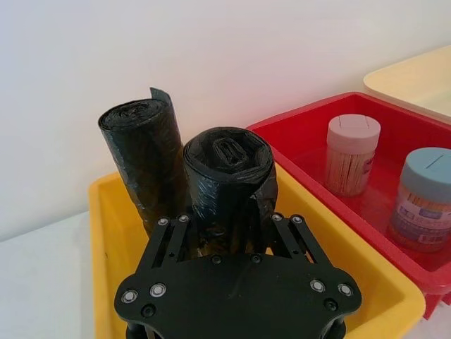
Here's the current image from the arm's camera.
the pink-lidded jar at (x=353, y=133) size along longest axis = 9.0 centimetres.
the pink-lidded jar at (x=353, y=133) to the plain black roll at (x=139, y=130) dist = 20.9 centimetres.
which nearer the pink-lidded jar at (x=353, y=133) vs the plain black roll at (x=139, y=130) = The plain black roll.
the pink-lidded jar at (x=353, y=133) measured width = 4.5 centimetres.
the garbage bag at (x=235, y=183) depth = 12.1 centimetres.
